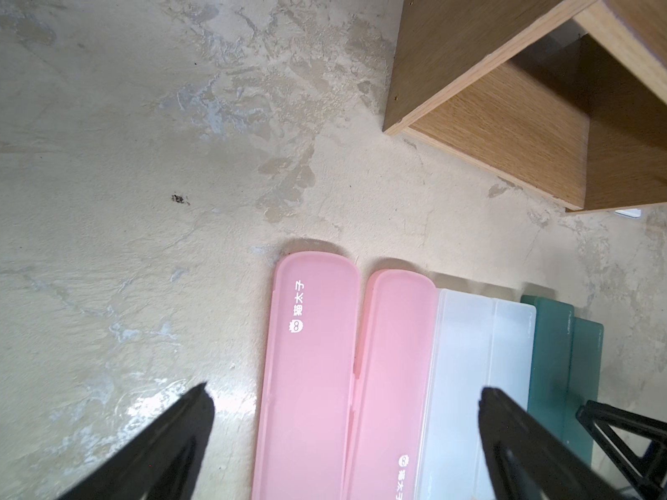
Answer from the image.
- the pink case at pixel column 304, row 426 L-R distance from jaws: 0.037 m left.
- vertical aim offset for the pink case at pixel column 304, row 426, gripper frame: 0.134 m down.
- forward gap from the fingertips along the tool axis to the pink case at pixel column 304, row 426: 0.076 m.
